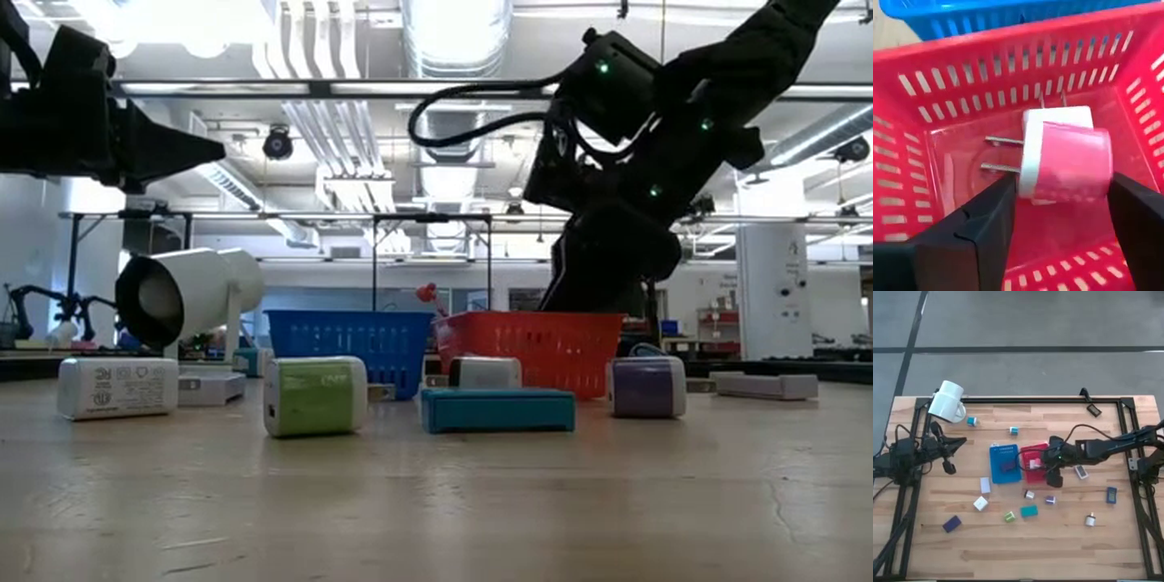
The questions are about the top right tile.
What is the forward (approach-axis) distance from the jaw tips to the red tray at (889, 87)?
Close to 0.9in.
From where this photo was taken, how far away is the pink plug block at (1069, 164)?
The pink plug block at (1069, 164) sits about 4.1in away.
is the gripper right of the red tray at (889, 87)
yep
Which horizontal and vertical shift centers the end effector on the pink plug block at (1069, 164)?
Move the gripper 0.0in right and 0.4in up.
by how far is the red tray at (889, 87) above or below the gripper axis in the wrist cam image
Approximately 1.5in up.
